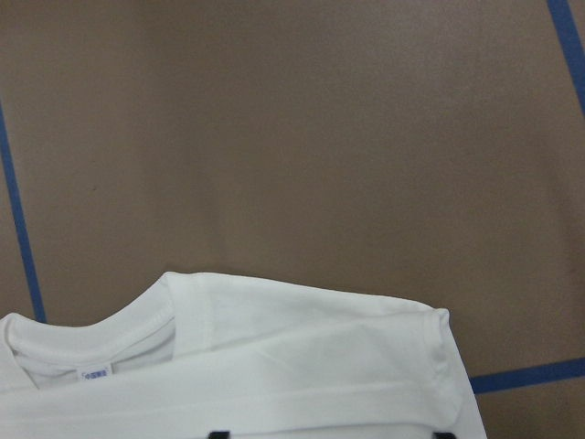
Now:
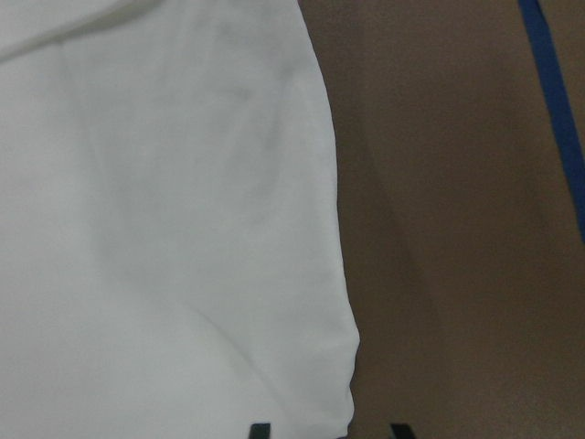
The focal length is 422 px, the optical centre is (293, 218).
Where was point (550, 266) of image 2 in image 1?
out of view
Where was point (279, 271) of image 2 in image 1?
out of view
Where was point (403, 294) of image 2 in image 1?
out of view
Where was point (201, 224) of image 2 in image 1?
out of view
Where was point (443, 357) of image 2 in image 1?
out of view
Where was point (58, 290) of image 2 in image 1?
out of view
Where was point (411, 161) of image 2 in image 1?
out of view
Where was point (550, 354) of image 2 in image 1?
out of view
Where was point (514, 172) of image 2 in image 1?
out of view
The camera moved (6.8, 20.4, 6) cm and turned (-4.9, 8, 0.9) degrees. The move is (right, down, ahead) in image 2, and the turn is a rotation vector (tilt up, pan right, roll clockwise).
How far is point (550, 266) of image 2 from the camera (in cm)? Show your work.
Match in image 1: out of view, so can't triangulate
Depth by eye ~ 19.8 cm
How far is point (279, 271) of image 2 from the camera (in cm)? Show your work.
Match in image 1: out of view, so can't triangulate
Depth by eye ~ 21.0 cm
